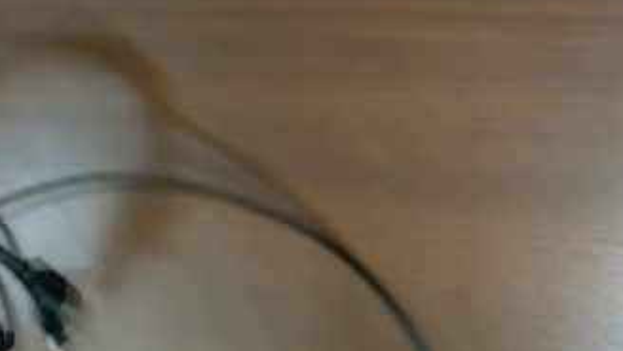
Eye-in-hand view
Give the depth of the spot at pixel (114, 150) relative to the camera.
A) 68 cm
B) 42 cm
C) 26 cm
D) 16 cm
C
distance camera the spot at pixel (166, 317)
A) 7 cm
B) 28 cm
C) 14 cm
B
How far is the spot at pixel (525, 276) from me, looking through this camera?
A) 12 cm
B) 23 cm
B
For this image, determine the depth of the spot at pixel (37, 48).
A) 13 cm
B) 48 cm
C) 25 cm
C
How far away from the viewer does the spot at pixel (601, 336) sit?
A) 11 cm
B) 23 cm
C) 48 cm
B
